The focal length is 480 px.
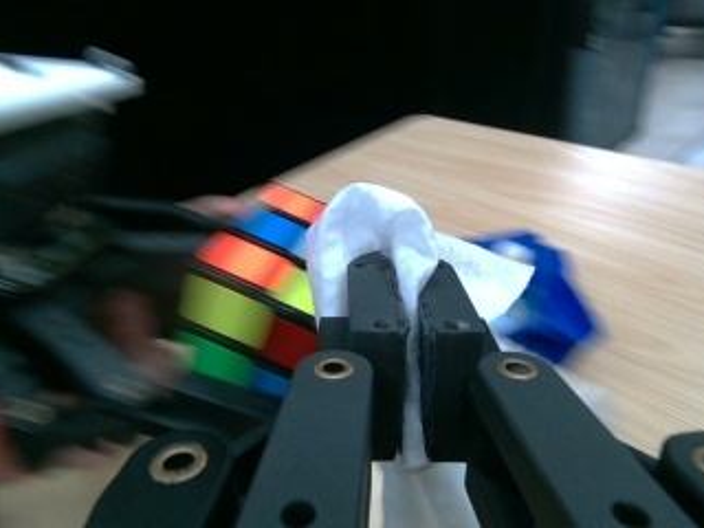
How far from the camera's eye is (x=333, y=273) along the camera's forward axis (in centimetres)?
11.7

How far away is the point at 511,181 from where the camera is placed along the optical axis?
0.476 meters

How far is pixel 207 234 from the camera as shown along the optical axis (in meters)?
0.191

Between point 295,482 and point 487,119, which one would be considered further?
point 487,119

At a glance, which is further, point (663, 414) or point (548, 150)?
point (548, 150)

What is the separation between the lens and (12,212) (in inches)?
5.02

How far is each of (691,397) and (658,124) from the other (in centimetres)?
216.6

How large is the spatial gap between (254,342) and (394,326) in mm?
85

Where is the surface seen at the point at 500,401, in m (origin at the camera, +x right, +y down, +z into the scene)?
(0.020, 0.018, 0.063)

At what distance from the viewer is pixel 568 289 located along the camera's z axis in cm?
26.9

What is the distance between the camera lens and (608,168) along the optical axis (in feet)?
1.534

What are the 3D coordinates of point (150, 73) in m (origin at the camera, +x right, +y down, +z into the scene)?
(-0.398, -0.377, 0.947)

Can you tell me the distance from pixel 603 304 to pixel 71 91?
0.316m

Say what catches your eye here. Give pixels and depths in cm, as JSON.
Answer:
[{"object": "blue wet-wipe pack", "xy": [540, 298], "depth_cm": 26.0}, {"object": "white wet wipe", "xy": [383, 236], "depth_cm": 11.1}, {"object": "colourful puzzle cube", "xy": [251, 291], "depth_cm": 15.1}]

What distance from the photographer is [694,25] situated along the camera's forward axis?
2.564 m

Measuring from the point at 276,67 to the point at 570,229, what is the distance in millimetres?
929

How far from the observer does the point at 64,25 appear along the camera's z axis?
32.82 inches

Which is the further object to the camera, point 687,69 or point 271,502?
point 687,69
